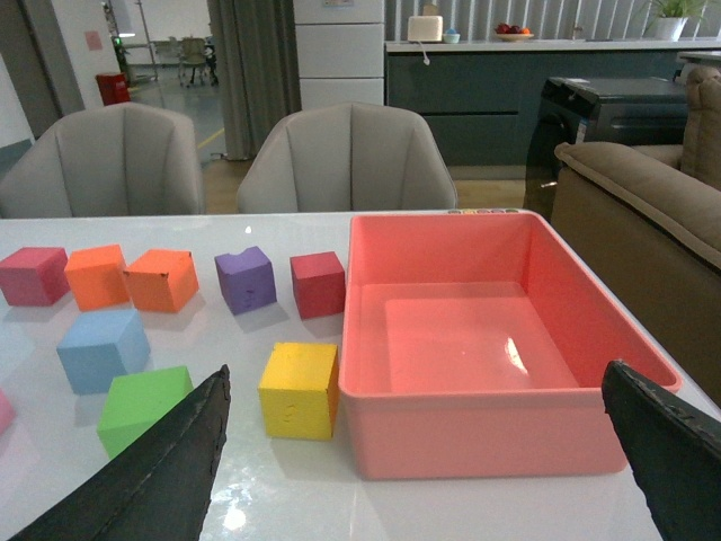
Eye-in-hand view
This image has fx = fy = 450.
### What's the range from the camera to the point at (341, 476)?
The camera is 37.4 cm from the point at (341, 476).

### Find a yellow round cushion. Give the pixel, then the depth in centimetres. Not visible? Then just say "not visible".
not visible

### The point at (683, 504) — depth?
About 7.8 cm.

